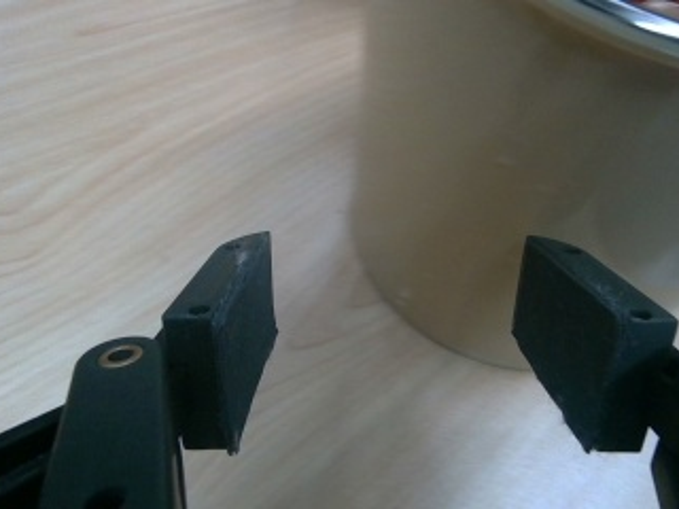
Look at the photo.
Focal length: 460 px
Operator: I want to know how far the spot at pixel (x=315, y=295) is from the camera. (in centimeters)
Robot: 18.0 cm
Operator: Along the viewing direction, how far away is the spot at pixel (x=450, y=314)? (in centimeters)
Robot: 16.0 cm
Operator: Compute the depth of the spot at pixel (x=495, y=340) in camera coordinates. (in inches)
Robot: 6.2 in
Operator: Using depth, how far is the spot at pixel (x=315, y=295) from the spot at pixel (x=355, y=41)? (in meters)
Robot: 0.175 m
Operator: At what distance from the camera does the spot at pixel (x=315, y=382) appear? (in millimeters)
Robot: 161 mm
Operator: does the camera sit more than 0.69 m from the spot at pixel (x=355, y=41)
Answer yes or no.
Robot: no
